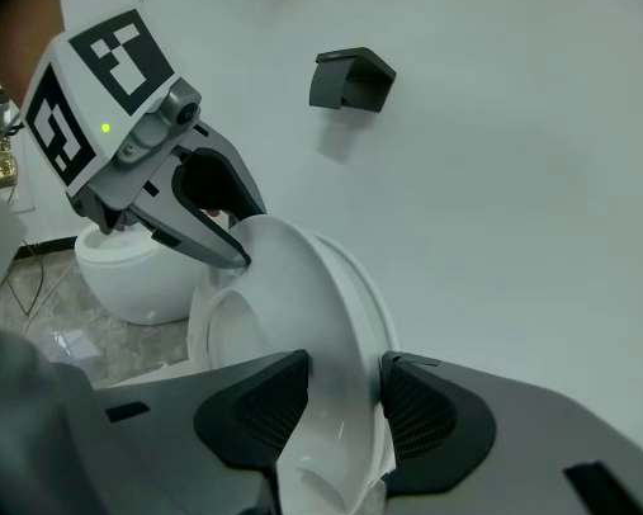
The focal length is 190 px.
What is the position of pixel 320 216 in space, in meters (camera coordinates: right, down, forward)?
(-0.005, -0.118, 0.538)

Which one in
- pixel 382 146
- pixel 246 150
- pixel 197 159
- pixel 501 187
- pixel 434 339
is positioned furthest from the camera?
pixel 246 150

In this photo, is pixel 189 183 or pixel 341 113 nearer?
pixel 189 183

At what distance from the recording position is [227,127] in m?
1.06

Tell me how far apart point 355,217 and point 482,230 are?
0.27 meters

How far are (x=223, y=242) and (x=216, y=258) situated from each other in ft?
0.04

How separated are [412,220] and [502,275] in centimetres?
18.3

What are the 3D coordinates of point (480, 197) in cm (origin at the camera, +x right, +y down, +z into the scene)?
(24.2, -9.6, 22.8)

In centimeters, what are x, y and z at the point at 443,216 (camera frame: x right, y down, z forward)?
(20.5, -7.2, 28.0)

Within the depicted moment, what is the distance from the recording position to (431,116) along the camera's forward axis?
0.26 m

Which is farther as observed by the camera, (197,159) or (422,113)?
(422,113)

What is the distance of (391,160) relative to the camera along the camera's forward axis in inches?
13.52

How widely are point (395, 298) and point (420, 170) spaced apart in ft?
0.86

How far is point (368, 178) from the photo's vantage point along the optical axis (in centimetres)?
39.4

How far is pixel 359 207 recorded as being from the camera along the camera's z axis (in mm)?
423

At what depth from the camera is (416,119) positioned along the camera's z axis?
0.939 ft

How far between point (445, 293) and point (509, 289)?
10.7cm

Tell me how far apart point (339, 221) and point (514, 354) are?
0.46m

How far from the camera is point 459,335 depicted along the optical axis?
0.27 metres

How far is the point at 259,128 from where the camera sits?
836 millimetres

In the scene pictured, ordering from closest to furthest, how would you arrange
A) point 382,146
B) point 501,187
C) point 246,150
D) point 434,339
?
point 501,187 < point 434,339 < point 382,146 < point 246,150

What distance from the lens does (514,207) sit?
18.9 centimetres

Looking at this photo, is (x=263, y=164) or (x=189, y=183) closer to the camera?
(x=189, y=183)
